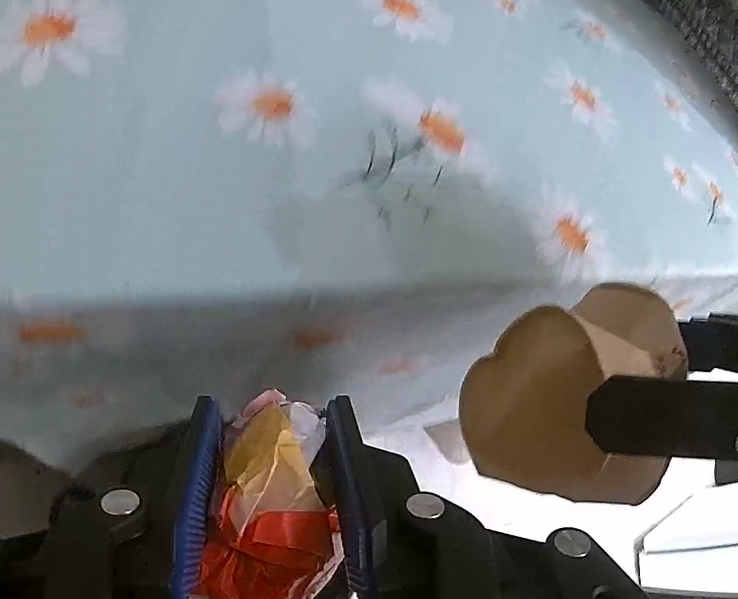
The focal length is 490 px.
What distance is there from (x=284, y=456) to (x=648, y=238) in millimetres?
242

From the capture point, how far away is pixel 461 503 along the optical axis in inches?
44.26

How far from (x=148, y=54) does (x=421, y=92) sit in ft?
0.399

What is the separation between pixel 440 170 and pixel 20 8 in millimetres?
199

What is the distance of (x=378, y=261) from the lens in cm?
16.5

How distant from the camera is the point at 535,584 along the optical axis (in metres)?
0.070

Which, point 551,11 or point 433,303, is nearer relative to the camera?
point 433,303

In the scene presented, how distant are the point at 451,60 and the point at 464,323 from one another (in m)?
0.136

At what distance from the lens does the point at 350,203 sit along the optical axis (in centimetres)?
17.0

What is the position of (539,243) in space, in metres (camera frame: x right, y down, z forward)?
(0.074, -0.023, 0.203)

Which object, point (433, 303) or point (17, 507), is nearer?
point (433, 303)

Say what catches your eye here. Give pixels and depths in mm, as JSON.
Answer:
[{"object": "crushed brown paper cup", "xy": [546, 404], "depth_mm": 117}, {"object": "table", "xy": [194, 155], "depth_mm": 152}]

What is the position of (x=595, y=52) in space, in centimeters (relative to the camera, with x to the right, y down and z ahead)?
(19.7, -19.7, 34.0)

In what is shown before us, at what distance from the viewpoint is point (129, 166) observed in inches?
5.55

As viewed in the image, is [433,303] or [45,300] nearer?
[45,300]

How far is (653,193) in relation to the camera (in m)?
0.275

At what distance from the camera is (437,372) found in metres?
0.323

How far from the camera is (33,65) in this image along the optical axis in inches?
5.49
